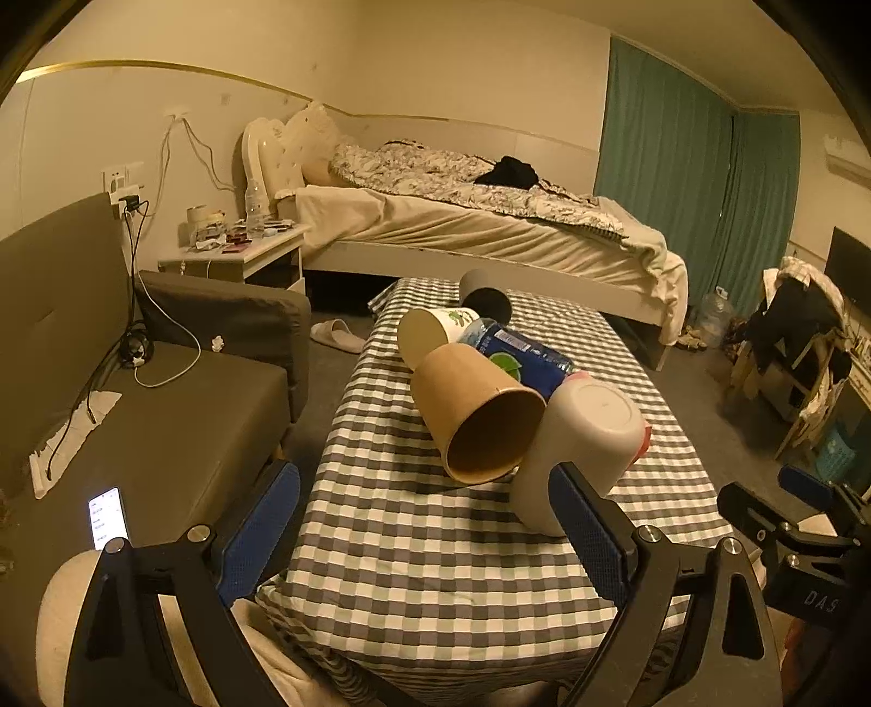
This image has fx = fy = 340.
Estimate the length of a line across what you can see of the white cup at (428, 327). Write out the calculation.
Real size ≈ 8.1 cm
Opposite edges: (399, 348), (460, 307)
Apparent size = √((460 - 399)² + (348 - 307)²) = 73 px
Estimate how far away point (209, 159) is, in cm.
89.9
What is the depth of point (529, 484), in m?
0.210
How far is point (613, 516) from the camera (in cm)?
7.4
